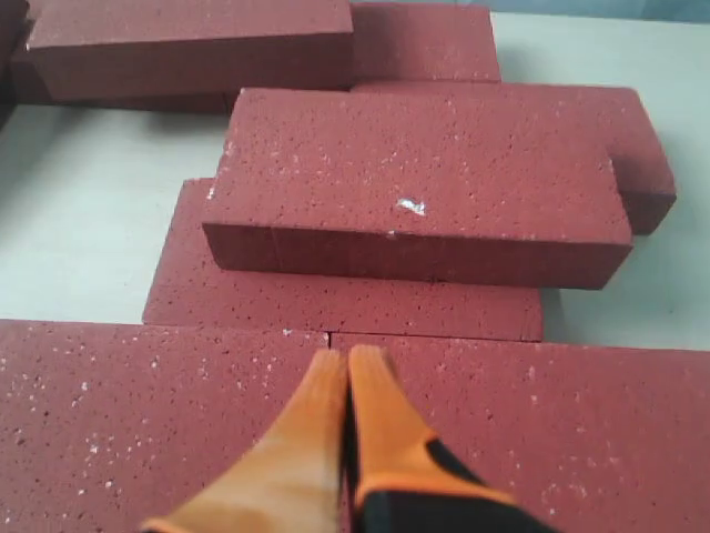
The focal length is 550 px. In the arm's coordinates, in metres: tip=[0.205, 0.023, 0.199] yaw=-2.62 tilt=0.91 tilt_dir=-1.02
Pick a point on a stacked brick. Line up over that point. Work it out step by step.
Stacked brick: pixel (416, 183)
Where the gripper would land: (356, 496)
Error right in the image ≈ 0.035 m
Error up in the image ≈ 0.161 m
Image right, in the arm's axes = (cos(yaw), sin(yaw)) = (cos(-2.62), sin(-2.62)) = (-0.867, -0.498)
Image up, in the arm's axes = (-sin(yaw), cos(yaw)) = (0.498, -0.867)
Move = error right × image right + error up × image up = 0.035 × (-0.867, -0.498) + 0.161 × (0.498, -0.867) = (0.050, -0.157) m
Goal = tip + move = (0.205, 0.023) + (0.050, -0.157) = (0.255, -0.134) m
Distance to move = √(0.050² + (-0.157)²) = 0.165 m
Lined up before the move (within 0.02 m)? 0.165 ≥ 0.02, so no
